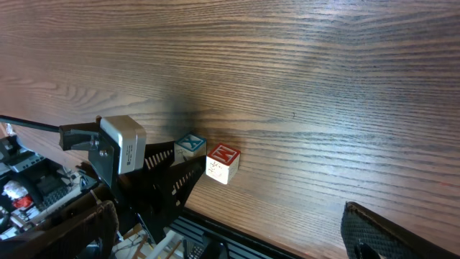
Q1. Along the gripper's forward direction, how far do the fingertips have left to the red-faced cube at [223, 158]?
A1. Around 15.4 cm to go.

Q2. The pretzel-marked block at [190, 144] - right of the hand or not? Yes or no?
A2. no

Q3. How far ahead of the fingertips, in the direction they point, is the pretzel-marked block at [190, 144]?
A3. 18.3 cm or so.

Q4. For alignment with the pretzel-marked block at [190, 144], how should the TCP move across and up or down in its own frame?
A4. Go 4.7 cm left and 6.8 cm down.

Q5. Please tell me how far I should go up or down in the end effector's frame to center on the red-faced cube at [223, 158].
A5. Shift 6.9 cm down.

